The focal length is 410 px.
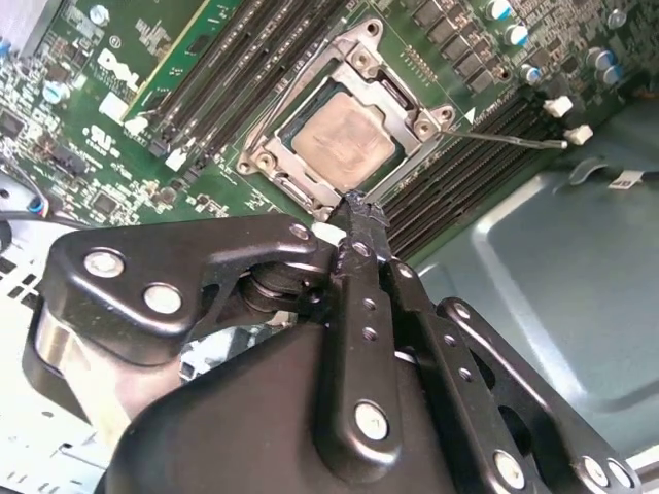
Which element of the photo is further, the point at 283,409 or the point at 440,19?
the point at 440,19

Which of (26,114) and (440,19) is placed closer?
(440,19)

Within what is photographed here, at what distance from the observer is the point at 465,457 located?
6.6 cm

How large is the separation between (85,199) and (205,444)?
22.2 cm

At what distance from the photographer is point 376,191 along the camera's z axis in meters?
0.230

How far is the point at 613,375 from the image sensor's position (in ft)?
0.465

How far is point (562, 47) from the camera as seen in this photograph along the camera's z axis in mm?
193

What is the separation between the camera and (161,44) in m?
0.190

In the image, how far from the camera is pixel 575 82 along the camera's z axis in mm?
201

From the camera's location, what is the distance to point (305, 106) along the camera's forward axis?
0.203 m

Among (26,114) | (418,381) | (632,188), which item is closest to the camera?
(418,381)

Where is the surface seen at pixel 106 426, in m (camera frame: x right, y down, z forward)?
(-0.034, 0.028, 0.063)

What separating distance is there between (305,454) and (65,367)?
0.044 meters

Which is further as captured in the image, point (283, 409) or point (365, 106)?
point (365, 106)

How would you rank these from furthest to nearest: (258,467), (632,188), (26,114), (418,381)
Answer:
(26,114)
(632,188)
(418,381)
(258,467)

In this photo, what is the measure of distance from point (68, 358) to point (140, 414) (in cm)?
2.1

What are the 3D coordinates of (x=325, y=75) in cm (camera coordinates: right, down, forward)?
(-0.1, -8.2, 19.6)

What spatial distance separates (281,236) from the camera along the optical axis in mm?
106

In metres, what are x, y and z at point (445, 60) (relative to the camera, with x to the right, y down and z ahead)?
(0.057, -0.089, 0.195)

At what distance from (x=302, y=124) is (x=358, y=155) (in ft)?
0.109

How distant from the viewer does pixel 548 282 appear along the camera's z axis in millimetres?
186

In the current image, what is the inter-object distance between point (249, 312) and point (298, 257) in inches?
0.75

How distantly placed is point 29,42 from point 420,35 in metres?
0.177
